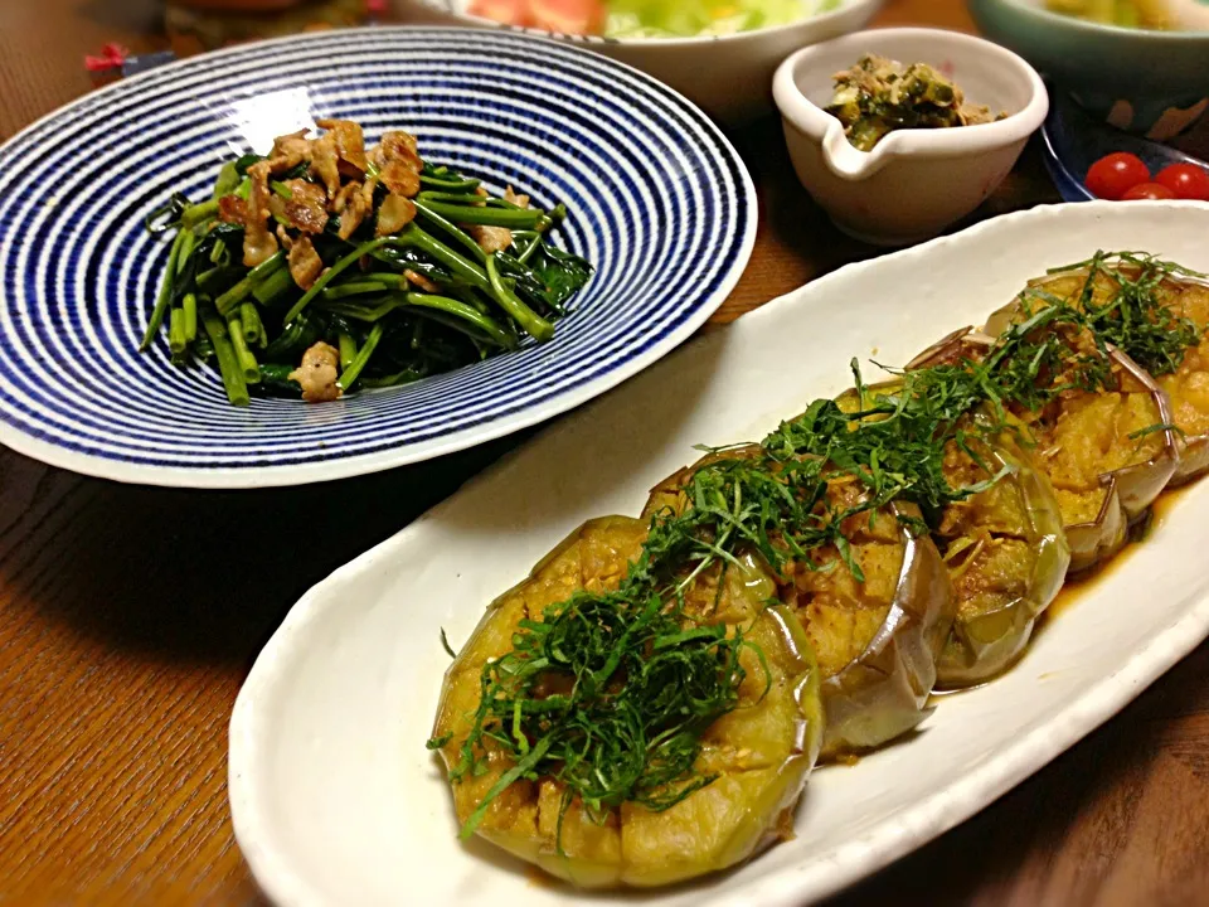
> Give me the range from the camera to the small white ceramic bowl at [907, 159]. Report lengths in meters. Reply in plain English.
The depth is 0.383 m.
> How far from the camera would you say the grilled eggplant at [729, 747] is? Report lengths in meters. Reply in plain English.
About 0.251 m.
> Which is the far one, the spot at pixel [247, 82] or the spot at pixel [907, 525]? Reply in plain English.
the spot at pixel [247, 82]
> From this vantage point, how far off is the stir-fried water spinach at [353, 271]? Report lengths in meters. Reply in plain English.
It's 0.356 m away.
